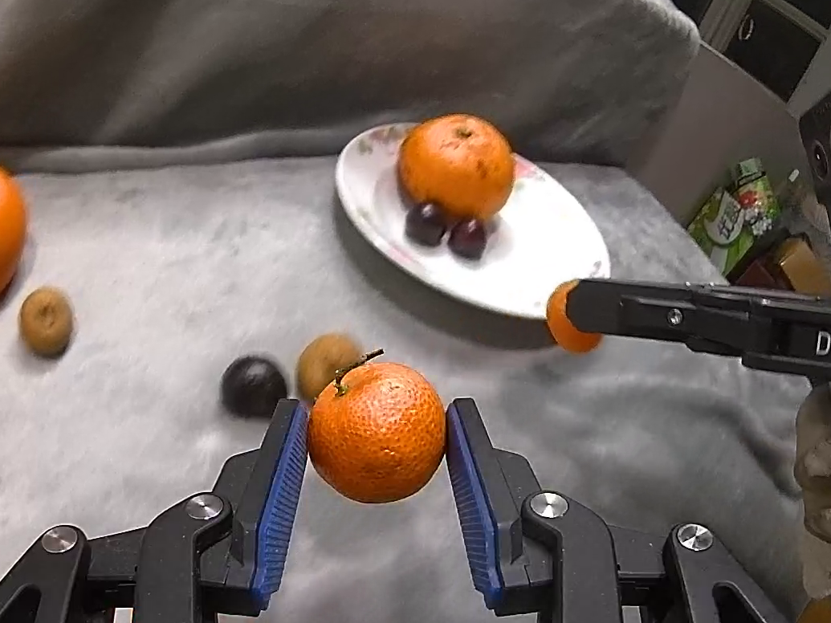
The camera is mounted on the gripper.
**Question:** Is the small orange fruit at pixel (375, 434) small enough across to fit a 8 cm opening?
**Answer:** yes

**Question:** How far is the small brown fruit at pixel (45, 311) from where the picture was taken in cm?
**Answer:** 16.7

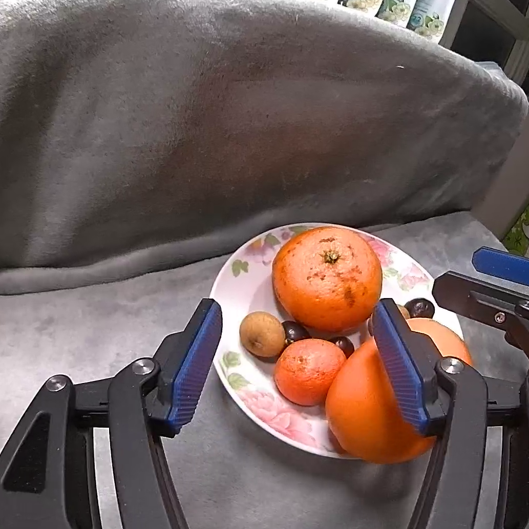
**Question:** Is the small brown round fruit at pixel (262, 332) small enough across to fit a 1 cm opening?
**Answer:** no

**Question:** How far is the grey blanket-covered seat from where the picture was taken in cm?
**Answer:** 13.9

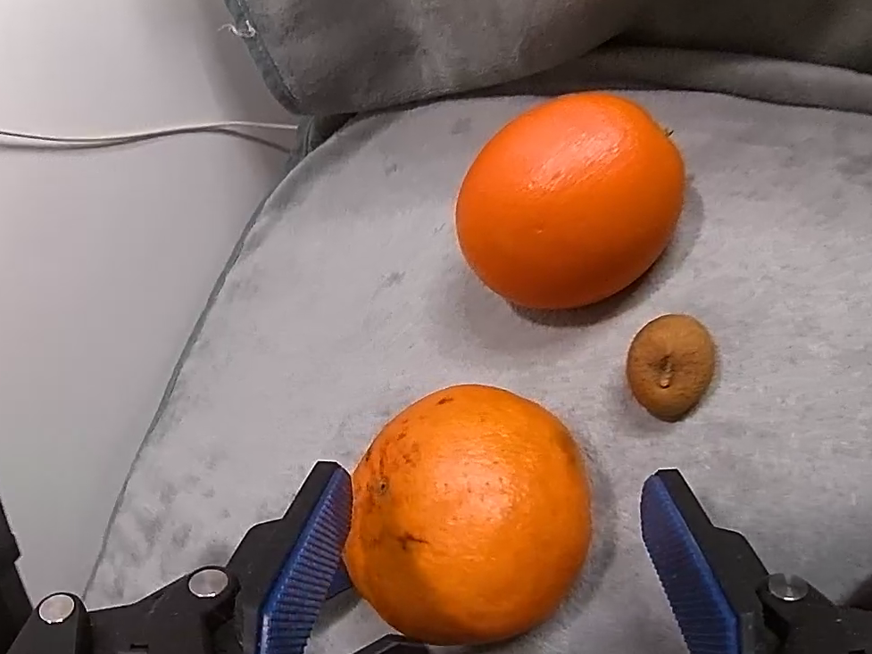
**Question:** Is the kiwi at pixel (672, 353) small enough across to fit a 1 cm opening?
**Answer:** no

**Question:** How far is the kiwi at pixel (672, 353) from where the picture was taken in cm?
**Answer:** 13.9

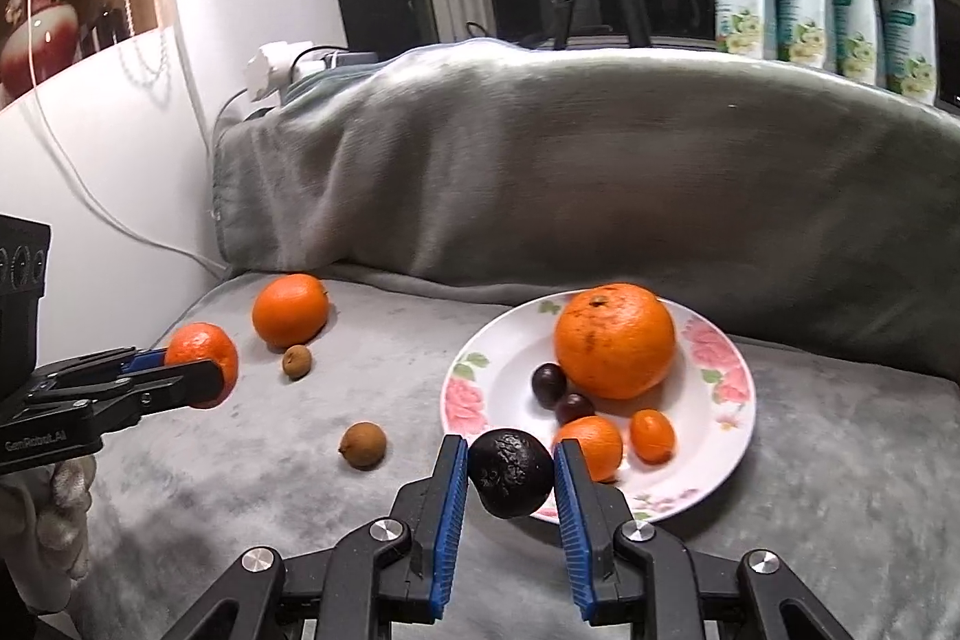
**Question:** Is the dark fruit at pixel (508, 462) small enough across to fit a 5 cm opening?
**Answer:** yes

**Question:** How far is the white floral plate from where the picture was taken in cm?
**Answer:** 22.8

